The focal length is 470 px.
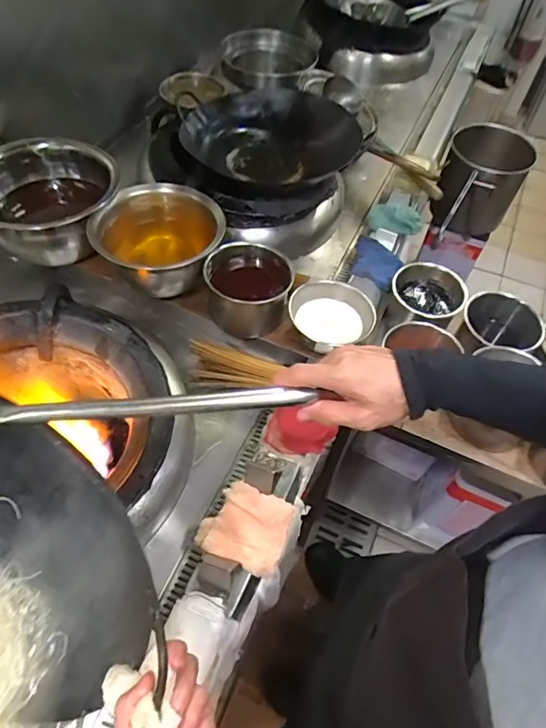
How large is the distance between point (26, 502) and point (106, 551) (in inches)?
5.51

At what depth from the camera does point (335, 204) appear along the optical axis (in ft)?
3.934

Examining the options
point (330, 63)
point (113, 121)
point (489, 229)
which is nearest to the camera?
point (113, 121)

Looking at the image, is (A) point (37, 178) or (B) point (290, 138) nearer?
(A) point (37, 178)

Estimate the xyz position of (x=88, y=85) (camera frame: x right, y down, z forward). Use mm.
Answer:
(-510, -772, 1295)

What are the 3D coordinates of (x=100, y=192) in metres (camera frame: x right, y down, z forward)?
(-0.408, -0.406, 1.106)

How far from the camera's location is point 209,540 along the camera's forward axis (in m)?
0.707

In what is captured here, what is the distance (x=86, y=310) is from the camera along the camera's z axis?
87.9 centimetres

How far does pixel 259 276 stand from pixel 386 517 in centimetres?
77.6

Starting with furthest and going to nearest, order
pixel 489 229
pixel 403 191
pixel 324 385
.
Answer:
pixel 489 229 → pixel 403 191 → pixel 324 385

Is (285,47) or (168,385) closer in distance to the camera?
(168,385)

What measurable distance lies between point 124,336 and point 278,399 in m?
0.497

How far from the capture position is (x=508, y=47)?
206.8 centimetres

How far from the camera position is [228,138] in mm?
1269

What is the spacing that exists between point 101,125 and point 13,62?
0.852 feet

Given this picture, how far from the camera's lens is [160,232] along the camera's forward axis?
1037 millimetres

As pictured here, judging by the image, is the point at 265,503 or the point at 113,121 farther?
the point at 113,121

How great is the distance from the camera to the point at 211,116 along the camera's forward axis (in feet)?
4.092

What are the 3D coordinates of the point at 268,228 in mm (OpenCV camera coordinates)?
(-10, -324, 1122)

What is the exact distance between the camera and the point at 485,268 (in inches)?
80.22

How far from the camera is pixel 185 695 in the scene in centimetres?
45.2

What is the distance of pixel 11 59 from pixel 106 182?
0.432 m

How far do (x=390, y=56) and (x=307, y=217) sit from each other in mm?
805
